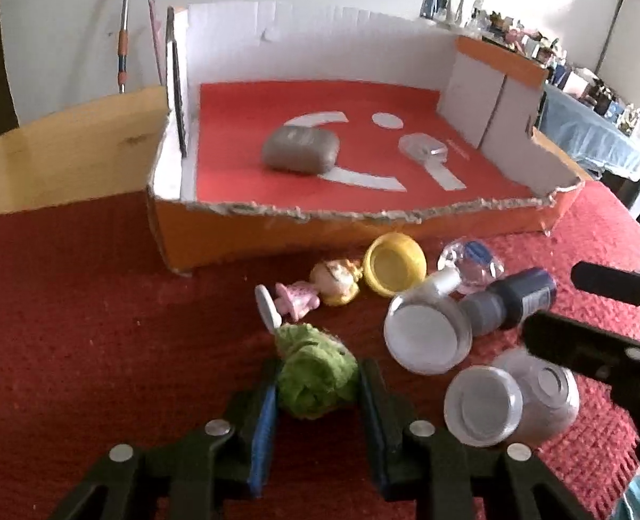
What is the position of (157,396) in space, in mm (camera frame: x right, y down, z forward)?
(-64, 53, 108)

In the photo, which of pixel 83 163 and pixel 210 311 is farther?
pixel 83 163

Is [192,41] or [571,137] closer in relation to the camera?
[192,41]

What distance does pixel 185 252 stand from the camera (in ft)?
0.454

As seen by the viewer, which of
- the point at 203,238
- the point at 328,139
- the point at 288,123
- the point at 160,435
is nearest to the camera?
the point at 160,435

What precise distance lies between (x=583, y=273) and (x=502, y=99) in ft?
0.611

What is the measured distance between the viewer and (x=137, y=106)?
301 mm

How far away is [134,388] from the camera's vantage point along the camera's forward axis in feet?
0.356

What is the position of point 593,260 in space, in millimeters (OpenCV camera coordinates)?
(241, -6, 213)

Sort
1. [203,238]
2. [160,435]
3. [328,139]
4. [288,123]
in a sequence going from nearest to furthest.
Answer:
1. [160,435]
2. [203,238]
3. [328,139]
4. [288,123]

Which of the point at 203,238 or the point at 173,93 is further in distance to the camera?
the point at 173,93

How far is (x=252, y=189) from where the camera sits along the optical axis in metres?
0.195

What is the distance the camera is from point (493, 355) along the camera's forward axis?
14.1 cm

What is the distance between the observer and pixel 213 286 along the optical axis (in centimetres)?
14.8

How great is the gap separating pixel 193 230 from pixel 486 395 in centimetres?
13.4

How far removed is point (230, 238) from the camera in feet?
0.440

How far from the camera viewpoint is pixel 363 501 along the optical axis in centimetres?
9.2

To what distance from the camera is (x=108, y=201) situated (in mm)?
181

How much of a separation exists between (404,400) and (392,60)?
32.3cm

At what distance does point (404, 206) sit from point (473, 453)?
0.158 m

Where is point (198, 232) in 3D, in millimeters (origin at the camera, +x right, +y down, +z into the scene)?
(-50, -12, 129)

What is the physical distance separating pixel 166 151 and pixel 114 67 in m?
1.274

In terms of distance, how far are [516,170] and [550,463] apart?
24.0 cm
